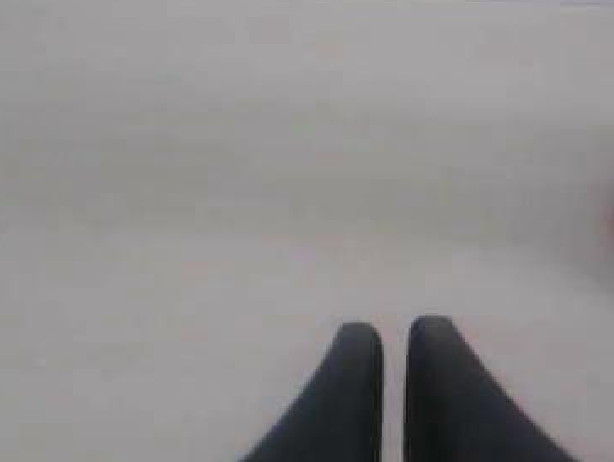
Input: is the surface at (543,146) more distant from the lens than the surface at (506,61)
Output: No.
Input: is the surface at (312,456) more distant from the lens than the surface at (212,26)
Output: No.
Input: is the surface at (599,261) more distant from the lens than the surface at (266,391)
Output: Yes.
